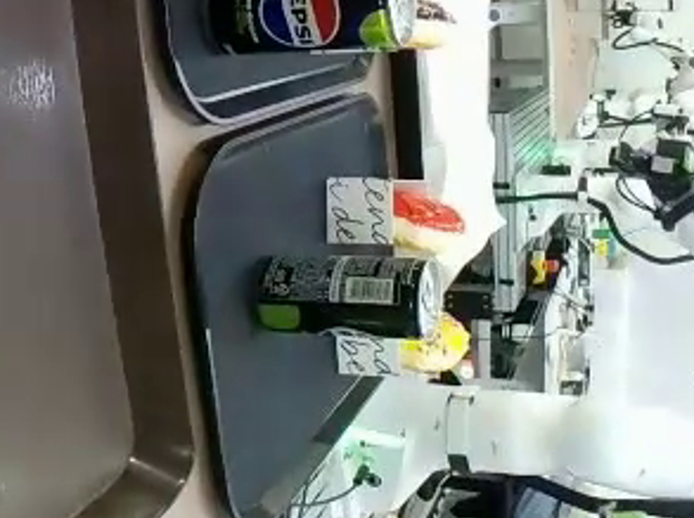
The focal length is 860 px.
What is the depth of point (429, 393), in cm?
111.4
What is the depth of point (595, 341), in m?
3.086
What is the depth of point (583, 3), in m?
3.243
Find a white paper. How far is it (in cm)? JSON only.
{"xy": [358, 202], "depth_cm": 65.7}
